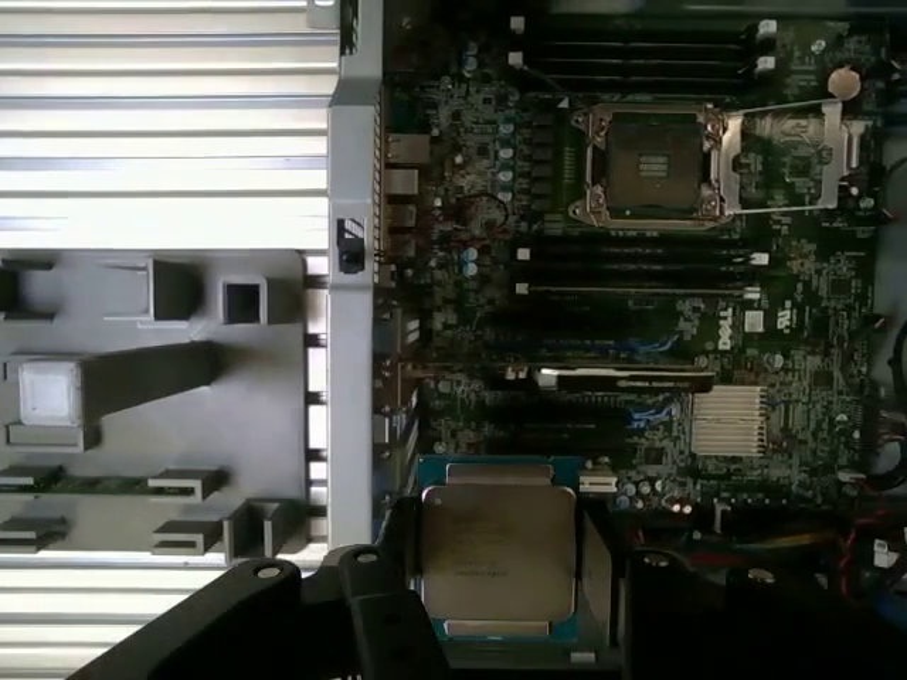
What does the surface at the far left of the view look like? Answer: It is a bright, silvery surface made of long parallel metal slats.
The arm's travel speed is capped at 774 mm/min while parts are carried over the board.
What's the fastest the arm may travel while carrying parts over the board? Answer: 774 mm/min
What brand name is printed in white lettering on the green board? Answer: The white lettering on the green board says DELL.
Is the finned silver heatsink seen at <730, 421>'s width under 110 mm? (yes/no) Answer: yes
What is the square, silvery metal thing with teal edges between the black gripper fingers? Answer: It is a computer processor chip with a metal lid.
